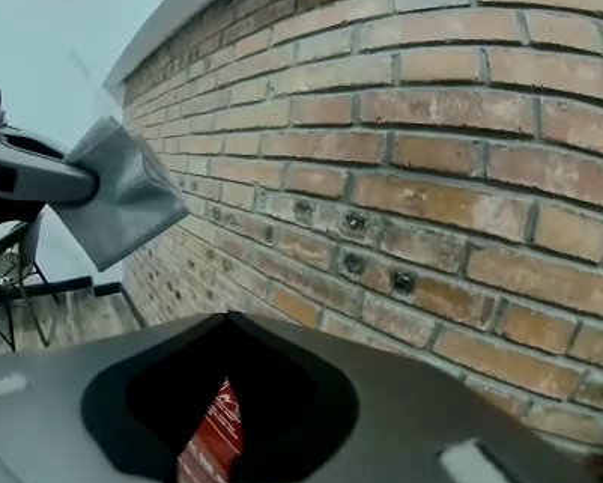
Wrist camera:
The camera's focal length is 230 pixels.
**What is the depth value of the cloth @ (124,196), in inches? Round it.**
5 inches

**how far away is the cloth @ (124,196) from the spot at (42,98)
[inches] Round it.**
60 inches

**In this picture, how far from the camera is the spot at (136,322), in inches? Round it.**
44 inches

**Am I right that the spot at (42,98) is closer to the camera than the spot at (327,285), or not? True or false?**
false

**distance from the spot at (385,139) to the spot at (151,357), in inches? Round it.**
14 inches

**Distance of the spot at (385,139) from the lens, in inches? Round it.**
12 inches

